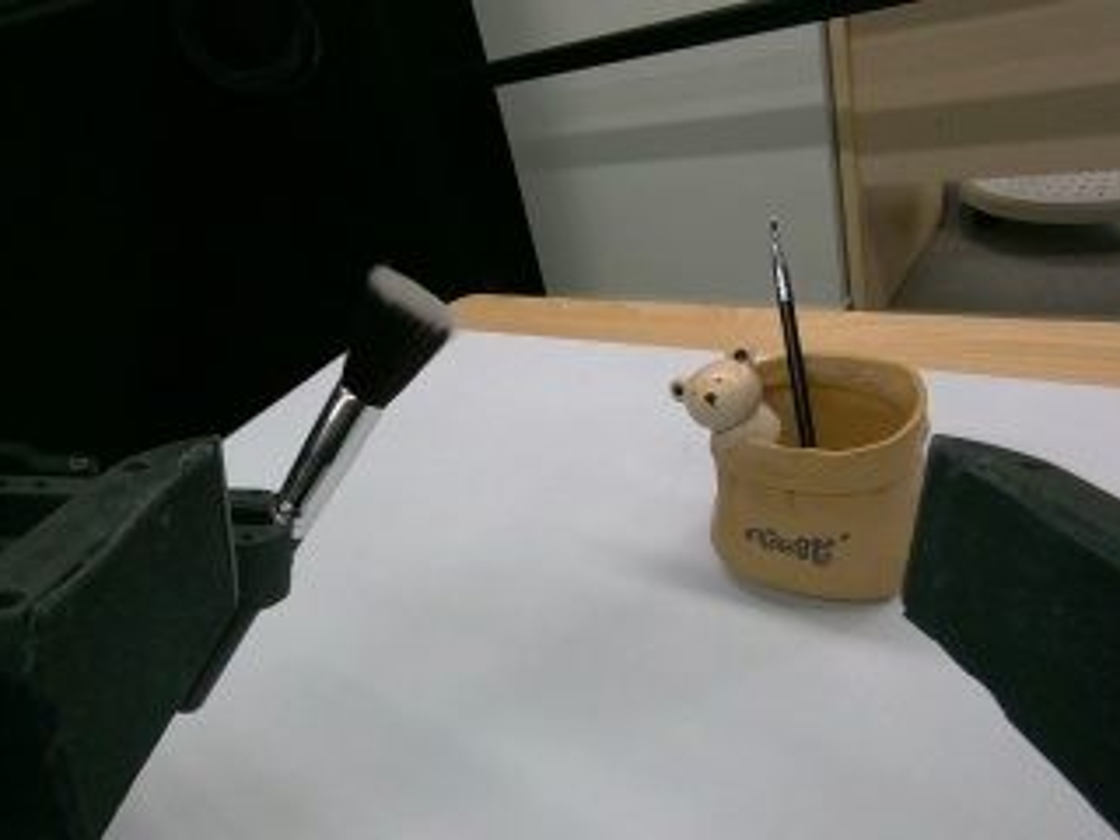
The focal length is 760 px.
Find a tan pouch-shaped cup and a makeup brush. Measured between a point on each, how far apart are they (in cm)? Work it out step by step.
Tan pouch-shaped cup: at (817, 505), depth ≈ 27.3 cm
Makeup brush: at (404, 320), depth ≈ 19.1 cm
Offset across the image ≈ 14.9 cm
Depth offset = 27.3 − 19.1 = 8.2 cm
Total distance = √(offset across the image² + depth offset²) = √(14.9² + 8.2²) = 17.0 cm
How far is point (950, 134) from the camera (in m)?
1.285
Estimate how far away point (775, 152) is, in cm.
142.9
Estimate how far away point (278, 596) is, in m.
0.211
